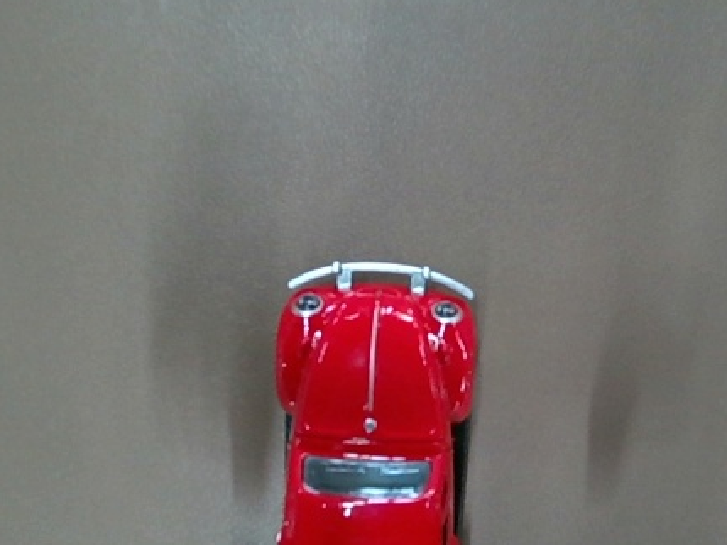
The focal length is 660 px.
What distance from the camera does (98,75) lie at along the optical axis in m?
0.161

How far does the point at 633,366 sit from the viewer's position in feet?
0.516

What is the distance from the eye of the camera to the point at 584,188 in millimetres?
155

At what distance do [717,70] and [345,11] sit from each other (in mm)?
88

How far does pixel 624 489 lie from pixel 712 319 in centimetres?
4.9

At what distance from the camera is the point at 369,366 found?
0.138 meters

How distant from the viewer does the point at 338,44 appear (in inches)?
6.16

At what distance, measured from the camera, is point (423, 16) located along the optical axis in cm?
15.5

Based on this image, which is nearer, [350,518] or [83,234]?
[350,518]

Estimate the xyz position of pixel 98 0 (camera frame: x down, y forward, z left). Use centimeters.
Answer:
(-6.1, 16.0, 5.9)

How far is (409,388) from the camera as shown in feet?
0.452

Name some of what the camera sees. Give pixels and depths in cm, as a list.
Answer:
- toy (367, 505): 13.5 cm

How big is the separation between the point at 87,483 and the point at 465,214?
0.116 m

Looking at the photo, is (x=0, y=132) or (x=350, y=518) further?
(x=0, y=132)

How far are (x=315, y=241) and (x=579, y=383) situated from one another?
7.4cm

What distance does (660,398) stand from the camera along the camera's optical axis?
157 millimetres

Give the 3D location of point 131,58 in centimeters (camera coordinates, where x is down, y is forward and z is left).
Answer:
(-4.9, 16.0, 5.3)
